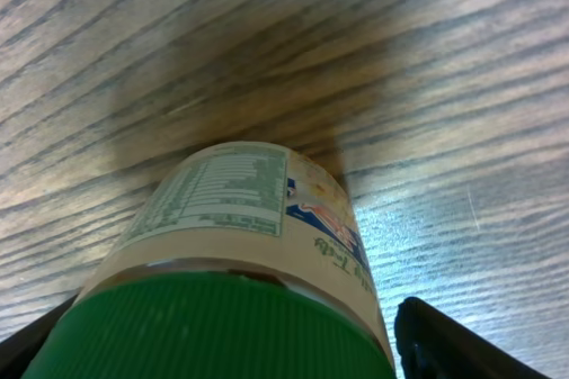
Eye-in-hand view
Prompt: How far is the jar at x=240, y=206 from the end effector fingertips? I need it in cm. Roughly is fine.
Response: ~4 centimetres

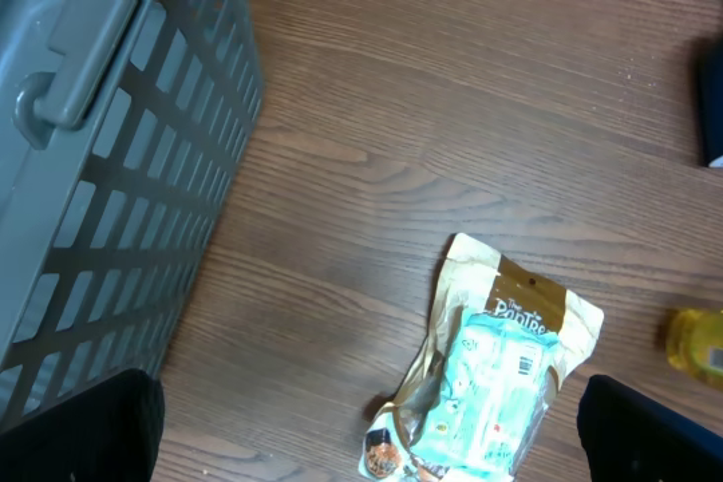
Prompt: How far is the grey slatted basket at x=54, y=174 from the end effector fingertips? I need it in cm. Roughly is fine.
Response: ~12 centimetres

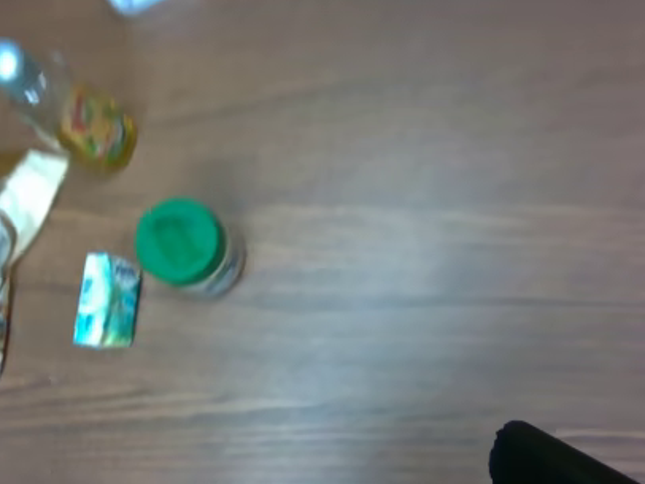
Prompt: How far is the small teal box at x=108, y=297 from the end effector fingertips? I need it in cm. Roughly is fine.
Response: ~35 centimetres

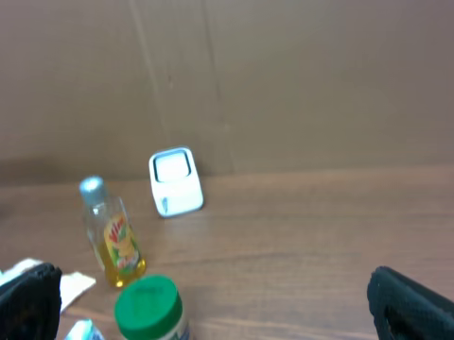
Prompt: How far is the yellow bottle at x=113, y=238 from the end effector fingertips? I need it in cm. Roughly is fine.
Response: ~36 centimetres

